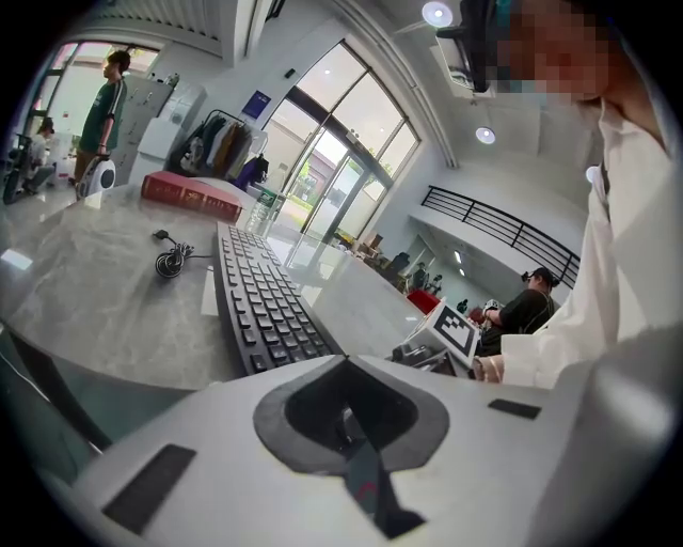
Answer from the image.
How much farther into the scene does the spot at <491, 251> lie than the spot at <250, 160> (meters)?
approximately 1.23 meters
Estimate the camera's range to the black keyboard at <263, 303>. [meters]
approximately 0.19 meters
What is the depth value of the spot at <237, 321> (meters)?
approximately 0.15 meters
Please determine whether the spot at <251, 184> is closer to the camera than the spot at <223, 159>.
no
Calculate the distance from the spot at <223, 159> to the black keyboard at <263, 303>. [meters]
approximately 2.81 meters
